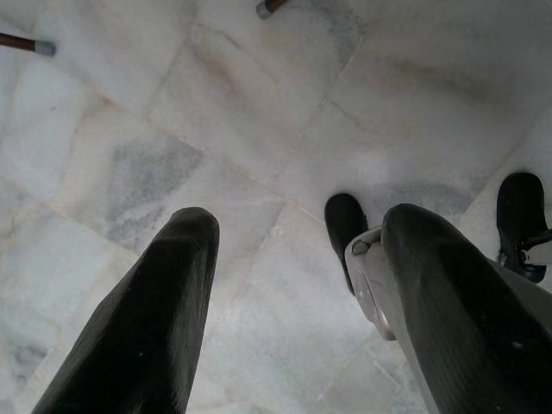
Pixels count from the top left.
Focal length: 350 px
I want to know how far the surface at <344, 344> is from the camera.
0.666 m
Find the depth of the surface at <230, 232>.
0.675 m
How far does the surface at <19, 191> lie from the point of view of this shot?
0.724 m
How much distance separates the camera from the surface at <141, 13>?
0.663 m
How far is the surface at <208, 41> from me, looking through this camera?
0.651 m
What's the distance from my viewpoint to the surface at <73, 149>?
0.699 m
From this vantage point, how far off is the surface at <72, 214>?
0.715 m
